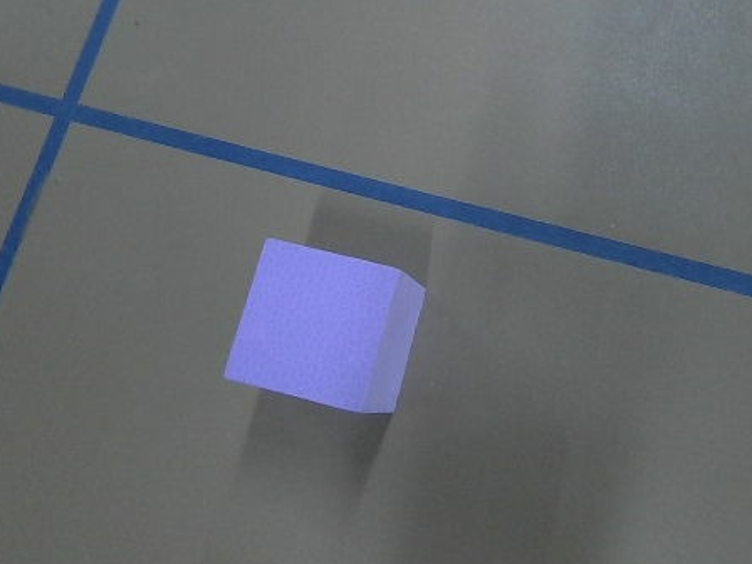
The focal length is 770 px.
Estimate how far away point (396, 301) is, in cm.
33.0
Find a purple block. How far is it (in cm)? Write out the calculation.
Pixel: (326, 326)
Opposite edges: (246, 306), (408, 349)
Apparent size = sqrt((408 - 246)**2 + (349 - 306)**2) = 168 px
Physical size ~ 7.5 cm
Distance from the camera = focal length * physical size / apparent size = 770 * 7.5 / 168 = 34.4 cm
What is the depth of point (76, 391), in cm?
38.8
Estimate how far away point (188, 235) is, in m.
0.399
